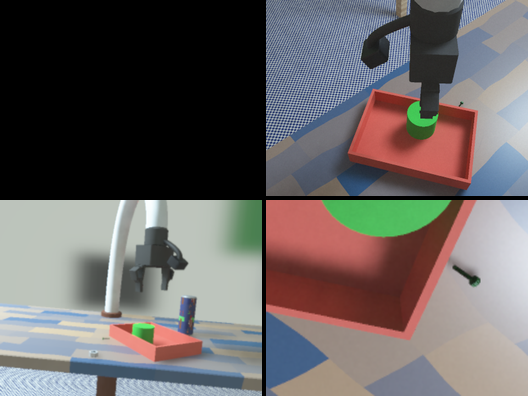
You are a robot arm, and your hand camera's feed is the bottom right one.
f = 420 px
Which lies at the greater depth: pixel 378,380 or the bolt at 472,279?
pixel 378,380
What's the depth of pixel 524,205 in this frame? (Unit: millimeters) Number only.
256
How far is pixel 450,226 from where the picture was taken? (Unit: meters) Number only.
0.222
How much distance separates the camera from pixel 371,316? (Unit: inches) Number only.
10.5
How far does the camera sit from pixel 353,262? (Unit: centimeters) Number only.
26.9
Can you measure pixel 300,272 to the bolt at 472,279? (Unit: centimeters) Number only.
11.1
